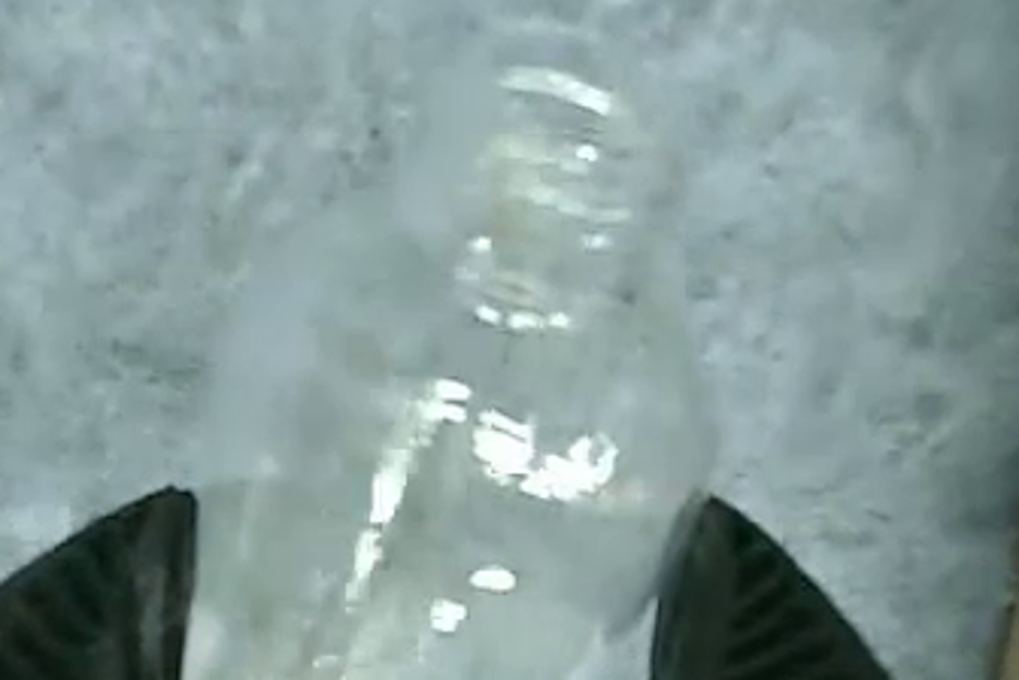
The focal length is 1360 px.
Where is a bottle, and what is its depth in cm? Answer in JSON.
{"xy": [462, 417], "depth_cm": 14.3}
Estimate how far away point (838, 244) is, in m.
0.137
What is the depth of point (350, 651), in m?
0.160
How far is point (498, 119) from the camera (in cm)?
13.0
